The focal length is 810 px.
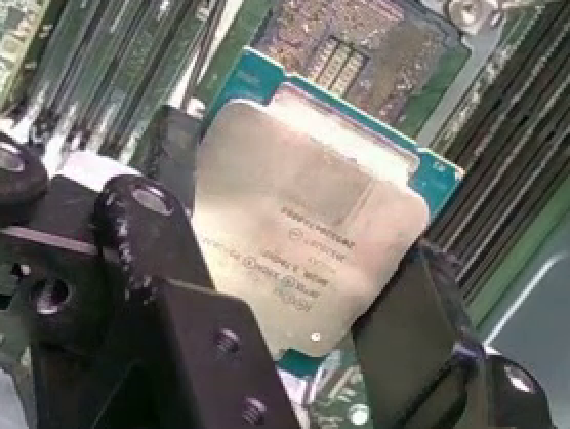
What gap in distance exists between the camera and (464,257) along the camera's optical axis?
27.3cm

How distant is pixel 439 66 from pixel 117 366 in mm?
183

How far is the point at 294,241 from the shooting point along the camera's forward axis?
0.14 meters

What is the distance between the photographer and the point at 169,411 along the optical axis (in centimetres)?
7.7

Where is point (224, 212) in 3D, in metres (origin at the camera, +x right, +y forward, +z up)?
(-0.011, 0.142, 0.000)

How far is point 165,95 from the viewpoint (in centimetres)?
24.6

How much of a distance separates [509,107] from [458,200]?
1.28 inches

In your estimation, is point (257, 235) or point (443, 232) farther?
point (443, 232)

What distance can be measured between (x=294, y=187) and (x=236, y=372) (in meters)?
0.06

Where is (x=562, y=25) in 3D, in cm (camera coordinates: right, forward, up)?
(8.2, 24.7, 5.5)

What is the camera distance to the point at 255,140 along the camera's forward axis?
14.0 centimetres

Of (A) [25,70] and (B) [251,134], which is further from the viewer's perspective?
(A) [25,70]

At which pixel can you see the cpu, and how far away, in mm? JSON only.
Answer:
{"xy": [302, 230], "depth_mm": 142}

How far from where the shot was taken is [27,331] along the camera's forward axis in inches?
4.22

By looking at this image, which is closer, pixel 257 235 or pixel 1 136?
pixel 1 136

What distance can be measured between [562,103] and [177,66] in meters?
0.12

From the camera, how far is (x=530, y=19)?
0.813 ft

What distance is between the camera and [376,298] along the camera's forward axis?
149 mm
